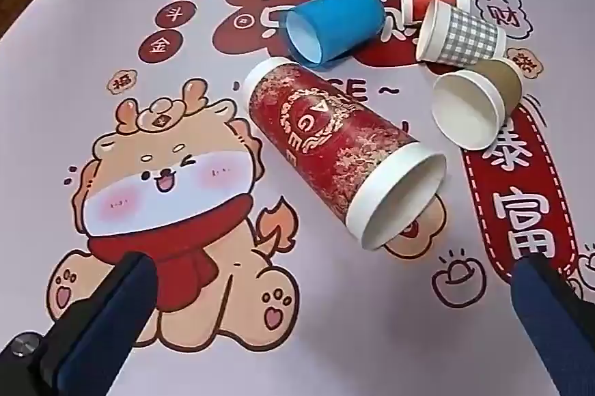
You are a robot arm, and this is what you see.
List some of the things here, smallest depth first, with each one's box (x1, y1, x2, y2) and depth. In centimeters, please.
red paper cup: [242, 57, 446, 250]; 26.6 cm
brown paper cup: [432, 59, 522, 151]; 36.3 cm

